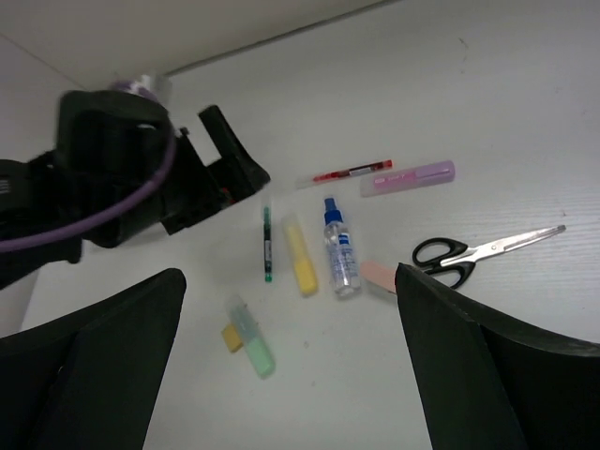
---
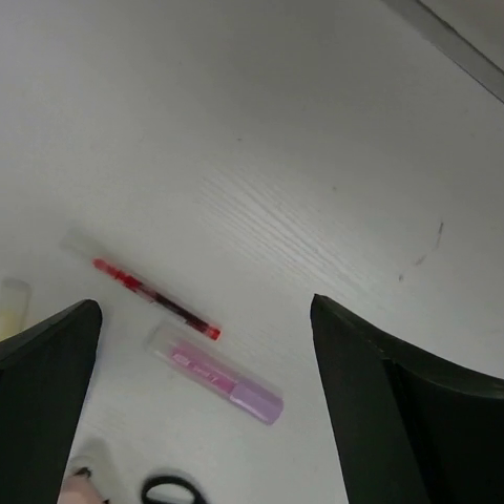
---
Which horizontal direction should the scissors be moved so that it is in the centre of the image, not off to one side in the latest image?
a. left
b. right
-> b.
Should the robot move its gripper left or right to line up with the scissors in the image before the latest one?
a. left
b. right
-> b.
